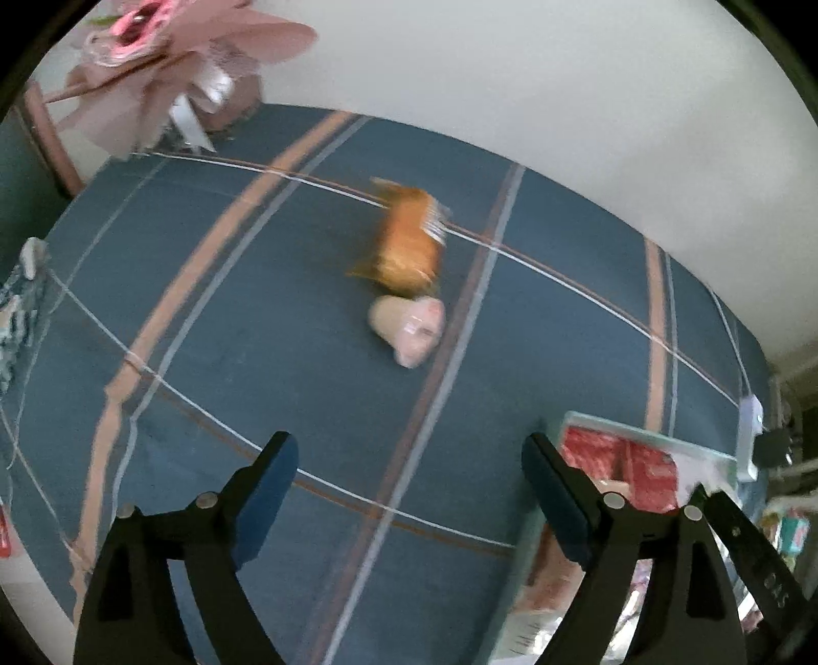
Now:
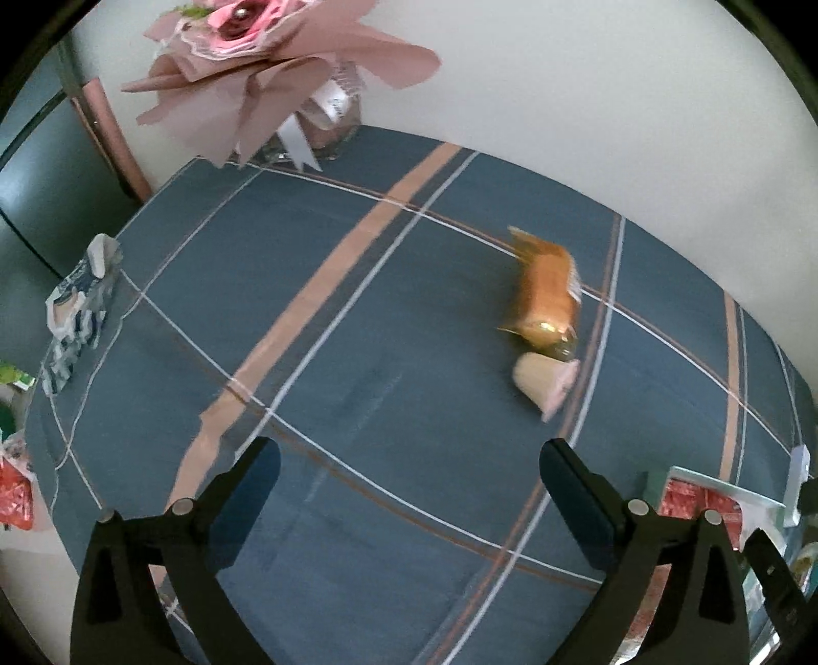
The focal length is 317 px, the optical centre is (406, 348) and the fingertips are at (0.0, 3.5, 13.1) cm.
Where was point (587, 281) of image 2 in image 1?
[467, 225]
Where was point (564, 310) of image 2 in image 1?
[420, 250]
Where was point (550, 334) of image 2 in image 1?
[400, 274]
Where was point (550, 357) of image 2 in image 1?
[407, 298]
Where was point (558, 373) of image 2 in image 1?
[407, 312]
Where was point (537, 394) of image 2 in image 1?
[392, 336]
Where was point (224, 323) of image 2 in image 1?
[124, 303]
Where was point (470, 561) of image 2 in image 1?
[342, 517]
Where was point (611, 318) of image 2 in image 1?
[494, 261]
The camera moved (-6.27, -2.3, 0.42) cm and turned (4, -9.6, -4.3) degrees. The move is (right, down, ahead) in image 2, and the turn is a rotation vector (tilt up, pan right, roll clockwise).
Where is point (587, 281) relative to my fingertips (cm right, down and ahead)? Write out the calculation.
Match in image 1: (467, 225)
Lens distortion: too large to triangulate
Depth by eye ≈ 26.1 cm
Right of the camera ≈ 17.3 cm
Down from the camera ≈ -6.4 cm
From the fingertips = (right, down, depth) - fingertips = (17.3, -6.4, 26.1) - (0.0, 3.5, 13.1) = (17.3, -9.9, 13.0) cm
Between the fingers? no
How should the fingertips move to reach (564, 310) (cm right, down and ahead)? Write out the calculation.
Match in image 1: (420, 250)
Lens distortion: too large to triangulate
Depth by eye ≈ 20.0 cm
Right of the camera ≈ 11.1 cm
Down from the camera ≈ -2.7 cm
From the fingertips = (right, down, depth) - fingertips = (11.1, -2.7, 20.0) - (0.0, 3.5, 13.1) = (11.1, -6.2, 6.9) cm
Between the fingers? no
